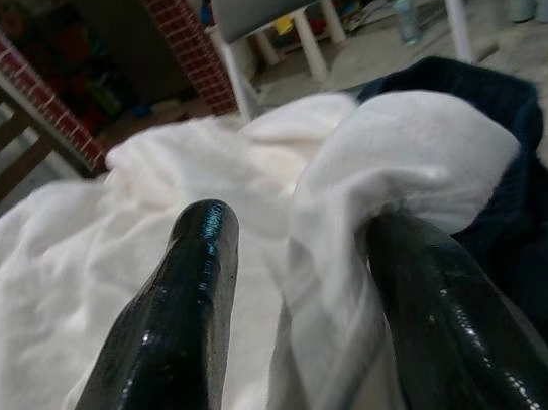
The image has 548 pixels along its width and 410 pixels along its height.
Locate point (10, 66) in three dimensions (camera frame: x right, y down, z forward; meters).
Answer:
(-0.713, -0.375, 1.106)

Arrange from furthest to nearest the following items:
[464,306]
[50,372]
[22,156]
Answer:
[22,156], [50,372], [464,306]

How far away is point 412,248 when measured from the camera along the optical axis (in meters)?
0.075

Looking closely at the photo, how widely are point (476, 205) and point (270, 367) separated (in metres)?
0.064

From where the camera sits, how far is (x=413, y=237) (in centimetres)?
7.7

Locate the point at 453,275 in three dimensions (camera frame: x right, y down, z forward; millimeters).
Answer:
(29, 12, 66)

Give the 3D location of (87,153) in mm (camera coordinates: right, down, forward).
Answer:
(-573, -158, 1257)

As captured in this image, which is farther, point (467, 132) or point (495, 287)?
point (467, 132)

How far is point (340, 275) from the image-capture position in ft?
0.287

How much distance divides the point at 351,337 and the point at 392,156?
0.044 metres

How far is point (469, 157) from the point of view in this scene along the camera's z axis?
0.099m

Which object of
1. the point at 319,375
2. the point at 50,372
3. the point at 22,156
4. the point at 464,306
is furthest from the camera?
the point at 22,156

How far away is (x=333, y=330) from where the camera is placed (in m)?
0.085

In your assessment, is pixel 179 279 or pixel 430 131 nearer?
pixel 179 279

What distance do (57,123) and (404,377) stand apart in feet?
4.344

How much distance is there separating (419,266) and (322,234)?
0.027 m

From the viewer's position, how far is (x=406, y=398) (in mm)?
78

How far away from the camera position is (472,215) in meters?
0.101

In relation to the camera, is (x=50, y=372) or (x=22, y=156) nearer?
(x=50, y=372)

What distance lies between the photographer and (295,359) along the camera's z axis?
89mm

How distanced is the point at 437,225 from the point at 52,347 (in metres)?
0.131

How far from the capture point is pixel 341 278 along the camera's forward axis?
0.286ft

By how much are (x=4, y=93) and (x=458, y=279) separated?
4.044ft
